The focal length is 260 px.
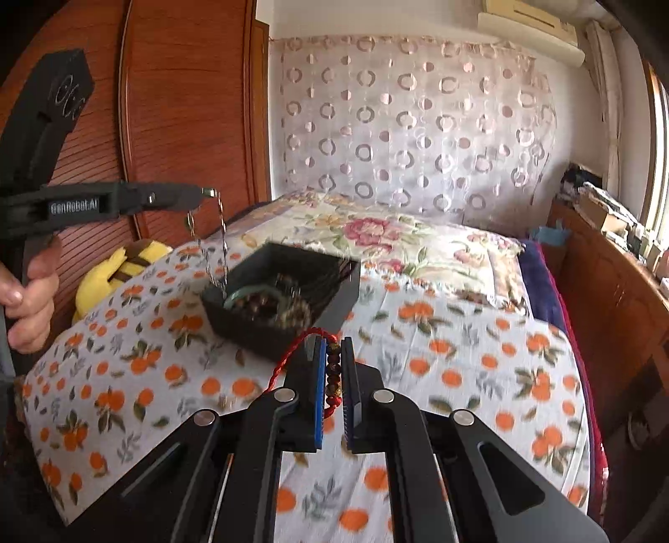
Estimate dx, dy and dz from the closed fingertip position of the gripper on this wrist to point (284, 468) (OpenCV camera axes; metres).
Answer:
(-0.038, 0.103, 0.025)

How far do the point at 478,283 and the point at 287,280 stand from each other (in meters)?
0.775

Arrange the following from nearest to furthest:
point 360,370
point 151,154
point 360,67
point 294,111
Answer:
point 360,370 → point 151,154 → point 360,67 → point 294,111

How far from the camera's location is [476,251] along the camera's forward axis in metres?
1.014

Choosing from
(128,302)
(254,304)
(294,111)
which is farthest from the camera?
(294,111)

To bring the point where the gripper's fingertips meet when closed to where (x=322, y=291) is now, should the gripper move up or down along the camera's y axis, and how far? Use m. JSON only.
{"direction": "up", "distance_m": 0.026}

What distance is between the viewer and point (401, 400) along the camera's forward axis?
0.075 meters

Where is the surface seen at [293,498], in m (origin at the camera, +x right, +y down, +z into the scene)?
(-0.028, 0.155, 0.134)

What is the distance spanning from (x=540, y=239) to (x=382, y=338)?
1.669 m

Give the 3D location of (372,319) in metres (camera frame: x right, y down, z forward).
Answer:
(0.045, 0.043, 0.292)

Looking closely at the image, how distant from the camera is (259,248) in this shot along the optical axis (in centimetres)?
31.5

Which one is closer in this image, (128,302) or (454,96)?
(128,302)

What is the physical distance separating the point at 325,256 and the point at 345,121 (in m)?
1.960

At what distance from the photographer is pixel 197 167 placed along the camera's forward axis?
0.933 m

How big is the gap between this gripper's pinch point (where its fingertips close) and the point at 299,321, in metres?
0.123

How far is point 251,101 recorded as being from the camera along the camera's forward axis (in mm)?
1064

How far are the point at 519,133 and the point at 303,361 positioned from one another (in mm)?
2146

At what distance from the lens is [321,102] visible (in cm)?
175.3

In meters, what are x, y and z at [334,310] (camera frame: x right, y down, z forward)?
(0.002, 0.027, 0.244)

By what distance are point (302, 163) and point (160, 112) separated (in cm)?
157.0

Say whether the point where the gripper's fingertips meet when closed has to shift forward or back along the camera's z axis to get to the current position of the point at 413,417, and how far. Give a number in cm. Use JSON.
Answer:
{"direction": "back", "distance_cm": 6.3}

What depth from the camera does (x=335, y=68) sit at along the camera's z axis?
154.2cm

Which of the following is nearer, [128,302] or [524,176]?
[128,302]

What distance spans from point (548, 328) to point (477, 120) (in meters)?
1.859

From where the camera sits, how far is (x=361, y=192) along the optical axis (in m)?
2.081

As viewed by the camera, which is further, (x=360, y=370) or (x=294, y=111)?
(x=294, y=111)

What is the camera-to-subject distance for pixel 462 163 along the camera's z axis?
1639 millimetres
